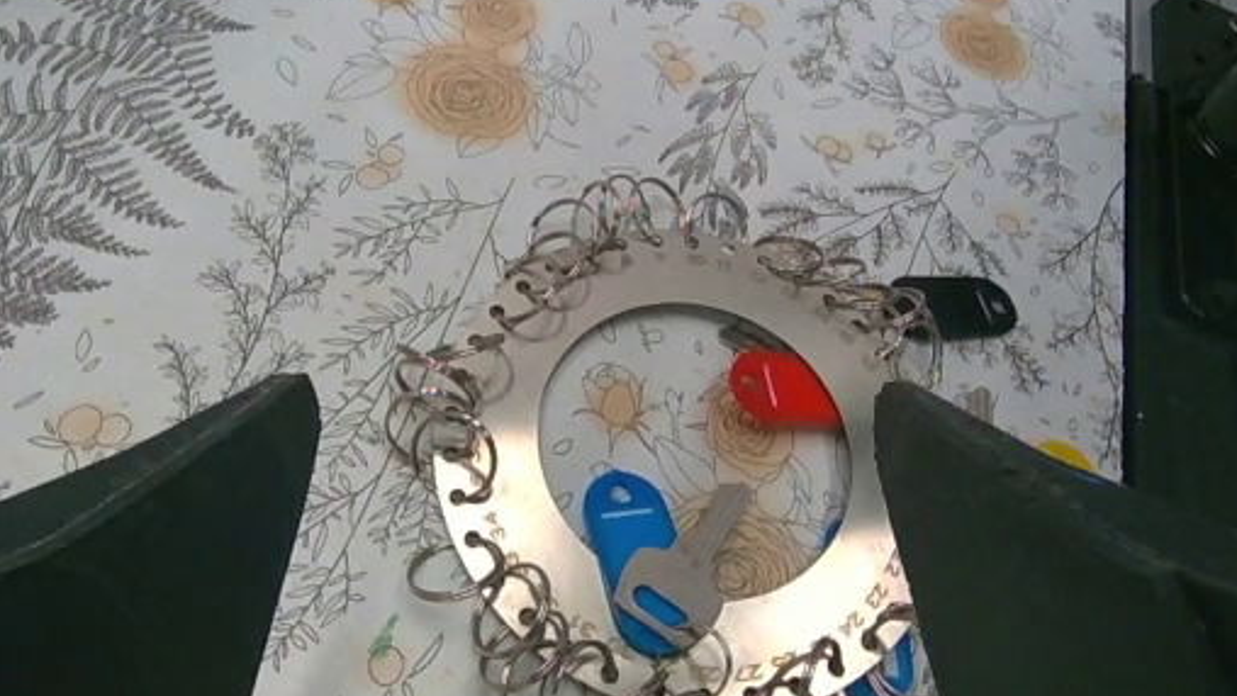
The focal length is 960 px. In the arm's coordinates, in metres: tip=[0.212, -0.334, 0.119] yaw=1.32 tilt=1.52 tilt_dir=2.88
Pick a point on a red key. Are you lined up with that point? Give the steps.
Red key: at (775, 385)
Where the gripper would land if lowered straight down: (503, 598)
Gap right in the picture: about 0.070 m
Gap up in the picture: about 0.060 m
Picture right, in the arm's axes = (cos(yaw), sin(yaw)) = (cos(1.32), sin(1.32)) = (0.248, 0.969)
Picture up, in the arm's axes = (-sin(yaw), cos(yaw)) = (-0.969, 0.248)
Move = gap right * picture right + gap up * picture up = 0.070 * (0.248, 0.969) + 0.060 * (-0.969, 0.248) = (-0.041, 0.083) m
New position = tip + move = (0.212, -0.334) + (-0.041, 0.083) = (0.171, -0.251) m
Length of the move = sqrt((-0.041)^2 + 0.083^2) = 0.093 m
Lined up (within 0.02 m)? 0.093 >= 0.02, so no
